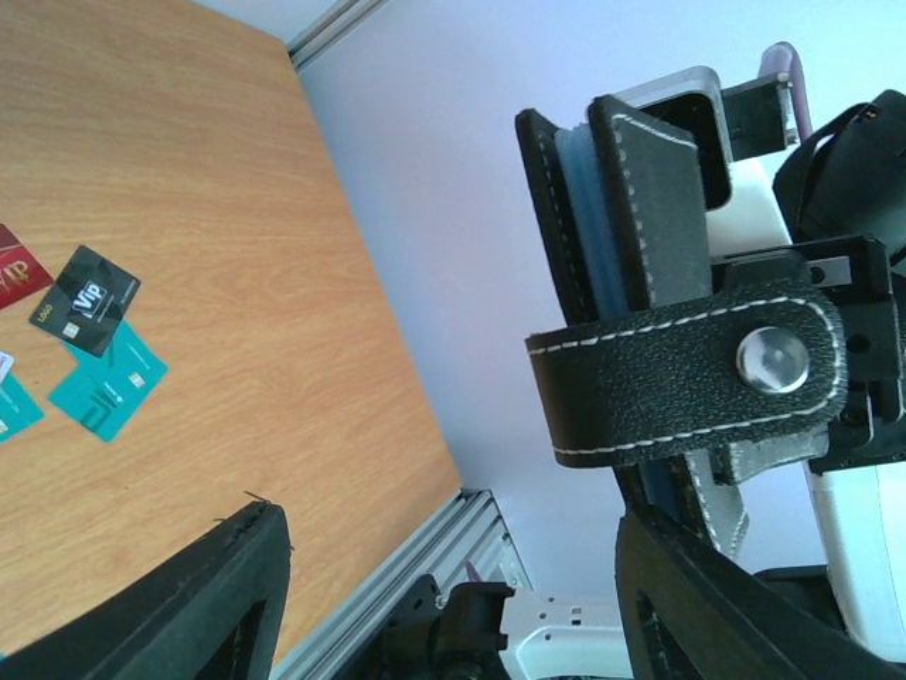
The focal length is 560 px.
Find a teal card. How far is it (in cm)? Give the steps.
Position in the image: (105, 390)
Endpoints: (72, 417), (136, 336)
Apparent size = sqrt((136 - 72)^2 + (417 - 336)^2) = 103 px
Real size: about 8.2 cm
Depth = focal length * real size / apparent size = 560 * 8.2 / 103 = 44.6 cm
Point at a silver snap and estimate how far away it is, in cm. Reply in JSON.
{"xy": [772, 354], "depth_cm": 7.9}
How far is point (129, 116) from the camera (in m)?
0.53
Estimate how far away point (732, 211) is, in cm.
19.4
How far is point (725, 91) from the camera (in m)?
0.17
